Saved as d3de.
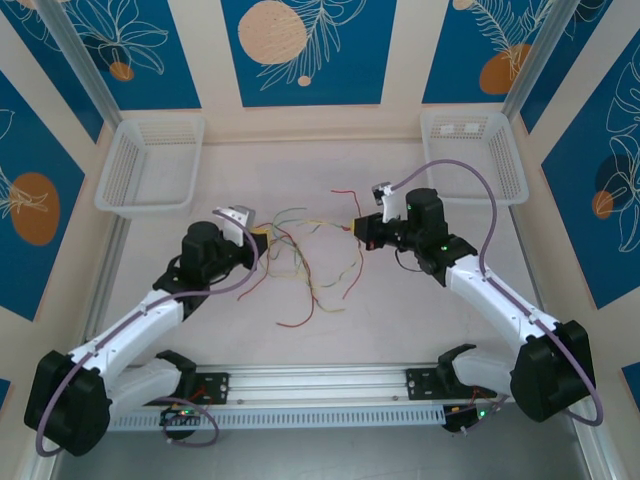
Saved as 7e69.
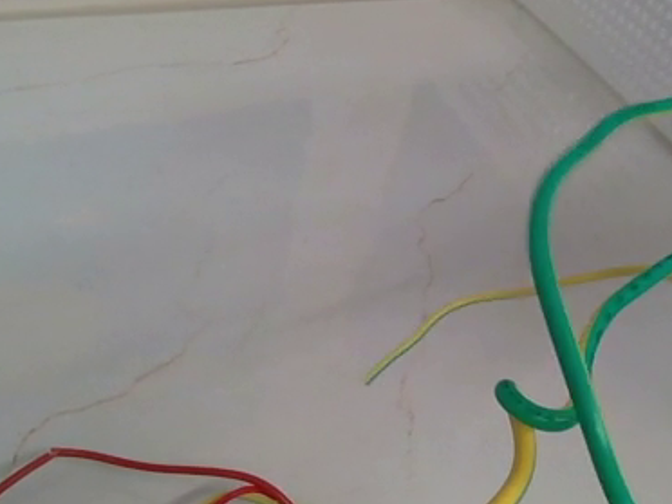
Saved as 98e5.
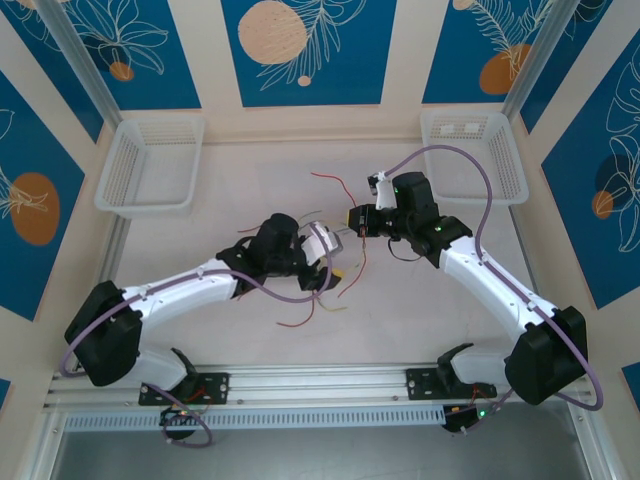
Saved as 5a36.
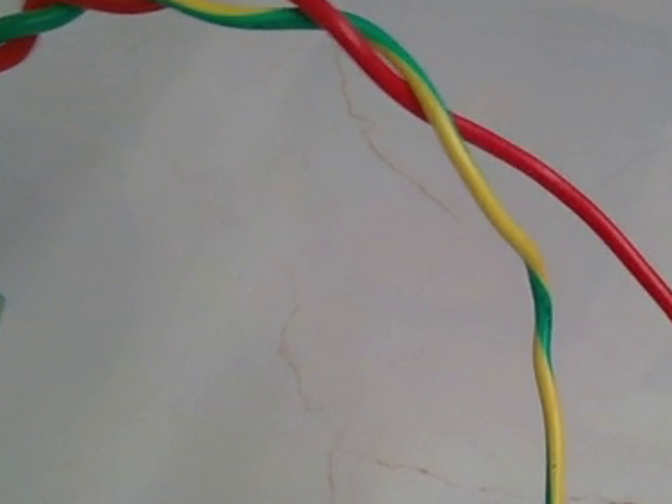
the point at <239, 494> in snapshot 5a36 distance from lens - 10.1 in.
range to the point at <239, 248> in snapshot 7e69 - 15.0 in.
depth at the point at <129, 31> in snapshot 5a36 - 16.5 in.
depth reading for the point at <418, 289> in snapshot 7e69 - 15.1 in.
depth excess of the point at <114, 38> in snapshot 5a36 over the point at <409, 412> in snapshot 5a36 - 5.6 in.
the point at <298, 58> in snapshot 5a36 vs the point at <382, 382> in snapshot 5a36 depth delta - 4.7 in.
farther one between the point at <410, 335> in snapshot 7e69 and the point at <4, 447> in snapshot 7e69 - The point at <410, 335> in snapshot 7e69.
